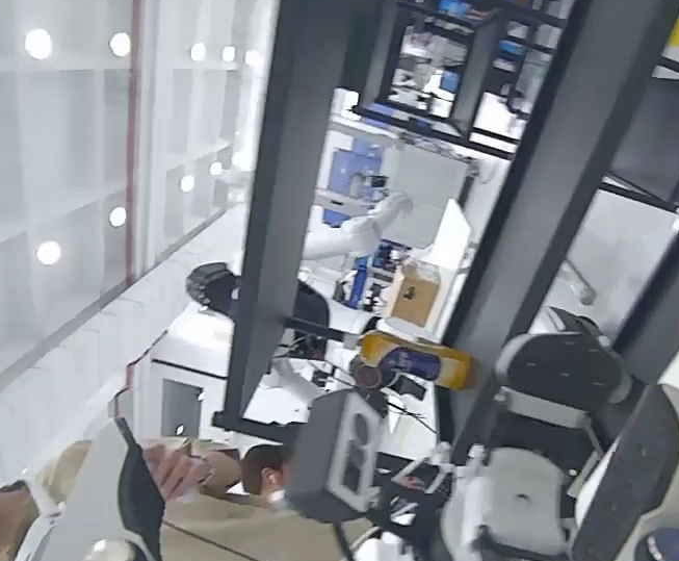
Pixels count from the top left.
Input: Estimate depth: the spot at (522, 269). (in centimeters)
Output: 62.4cm
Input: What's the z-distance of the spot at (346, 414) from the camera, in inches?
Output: 10.3in
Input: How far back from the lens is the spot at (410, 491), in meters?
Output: 0.303m
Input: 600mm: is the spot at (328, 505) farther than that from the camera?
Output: No
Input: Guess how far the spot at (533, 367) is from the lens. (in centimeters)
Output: 24.5cm
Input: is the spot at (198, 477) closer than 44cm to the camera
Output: No
